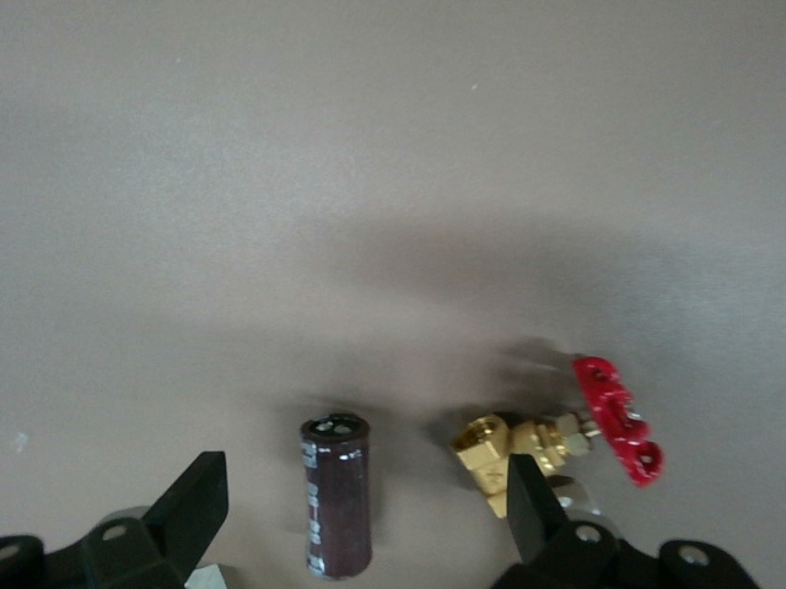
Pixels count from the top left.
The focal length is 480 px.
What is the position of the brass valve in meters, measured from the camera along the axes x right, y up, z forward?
(0.035, -0.059, 0.189)
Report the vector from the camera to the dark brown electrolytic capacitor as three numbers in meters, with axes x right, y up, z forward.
(-0.024, -0.055, 0.186)
